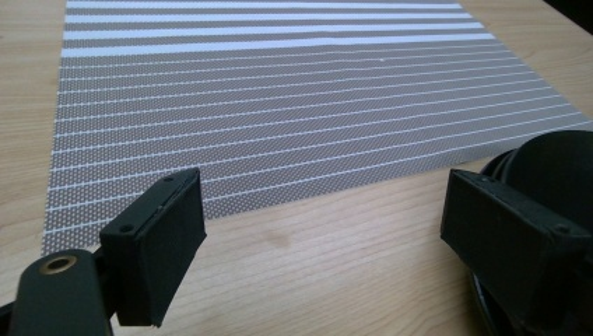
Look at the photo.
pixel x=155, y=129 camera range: 199 mm
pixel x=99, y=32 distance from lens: 242 mm
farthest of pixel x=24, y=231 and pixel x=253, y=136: pixel x=253, y=136
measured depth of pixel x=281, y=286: 158 mm
